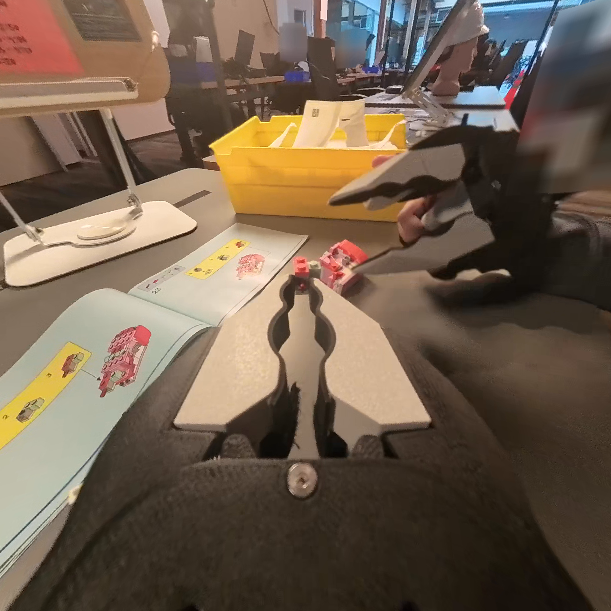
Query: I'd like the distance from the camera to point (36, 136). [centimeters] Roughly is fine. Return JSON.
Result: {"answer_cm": 282}
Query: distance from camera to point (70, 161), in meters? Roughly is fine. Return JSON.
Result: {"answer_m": 3.13}
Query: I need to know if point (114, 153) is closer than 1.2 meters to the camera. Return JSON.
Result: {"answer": false}
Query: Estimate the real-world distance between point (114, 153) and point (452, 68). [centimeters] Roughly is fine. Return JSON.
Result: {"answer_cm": 273}
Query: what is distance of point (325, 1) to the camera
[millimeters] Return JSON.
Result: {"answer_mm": 4411}
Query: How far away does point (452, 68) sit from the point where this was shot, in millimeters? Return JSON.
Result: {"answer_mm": 1510}
